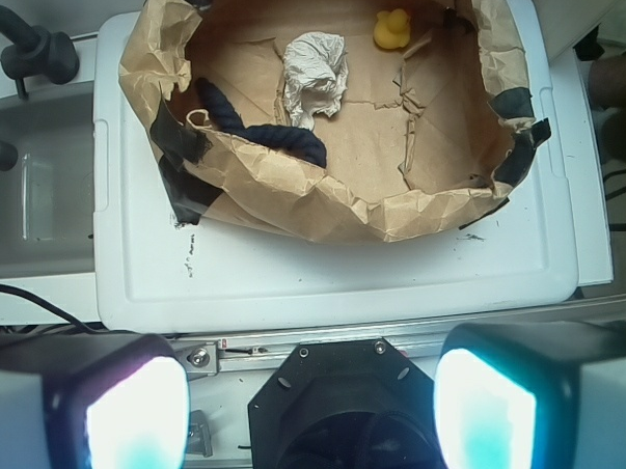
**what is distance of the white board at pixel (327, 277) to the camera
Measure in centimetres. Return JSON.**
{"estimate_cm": 28.6}

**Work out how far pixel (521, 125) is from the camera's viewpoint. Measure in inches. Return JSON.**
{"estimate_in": 7.3}

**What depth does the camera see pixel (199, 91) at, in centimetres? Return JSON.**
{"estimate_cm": 28.1}

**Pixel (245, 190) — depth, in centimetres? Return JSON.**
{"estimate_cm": 18.9}

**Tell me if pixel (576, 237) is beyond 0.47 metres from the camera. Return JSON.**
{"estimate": false}

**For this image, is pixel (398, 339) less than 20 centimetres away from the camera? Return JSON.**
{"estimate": false}

